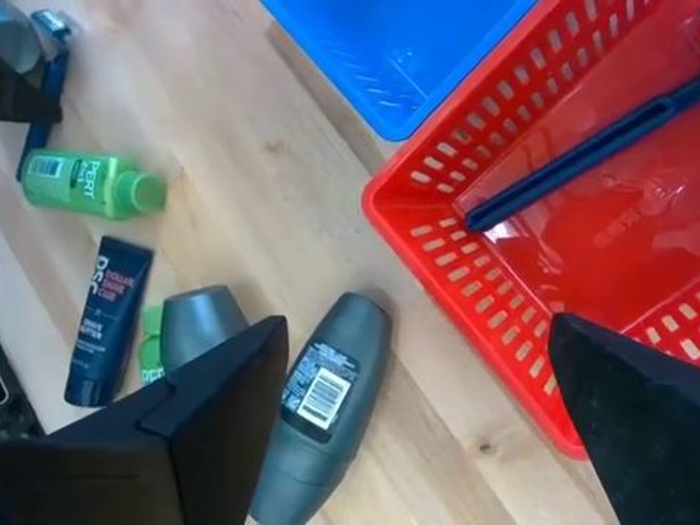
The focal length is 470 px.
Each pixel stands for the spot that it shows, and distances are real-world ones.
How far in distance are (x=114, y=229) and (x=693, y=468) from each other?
32.3 cm

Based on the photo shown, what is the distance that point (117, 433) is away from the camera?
0.059m

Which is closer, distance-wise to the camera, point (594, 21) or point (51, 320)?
point (594, 21)

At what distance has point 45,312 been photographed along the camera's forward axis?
0.353 m

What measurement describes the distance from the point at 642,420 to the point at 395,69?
0.590 feet

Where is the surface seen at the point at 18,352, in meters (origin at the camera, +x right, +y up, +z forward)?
(-0.248, -0.067, 0.372)

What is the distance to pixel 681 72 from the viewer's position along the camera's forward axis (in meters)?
0.160

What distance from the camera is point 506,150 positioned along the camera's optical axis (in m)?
0.190

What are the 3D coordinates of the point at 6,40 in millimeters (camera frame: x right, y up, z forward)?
(-213, 139, 311)

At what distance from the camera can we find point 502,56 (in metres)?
0.138

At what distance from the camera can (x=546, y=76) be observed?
16.0 cm

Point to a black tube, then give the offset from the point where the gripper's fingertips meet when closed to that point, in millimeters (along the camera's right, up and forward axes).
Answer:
[105, 321], offset (-166, -17, 189)

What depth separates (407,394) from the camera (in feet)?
0.733

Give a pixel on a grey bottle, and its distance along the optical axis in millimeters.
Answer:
(321, 394), 208 millimeters

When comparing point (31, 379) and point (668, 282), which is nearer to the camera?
point (668, 282)

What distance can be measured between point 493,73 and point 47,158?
0.274m

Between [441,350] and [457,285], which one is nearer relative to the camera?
[457,285]

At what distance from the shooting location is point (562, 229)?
0.601 ft

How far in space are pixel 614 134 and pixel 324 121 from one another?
13.1 cm
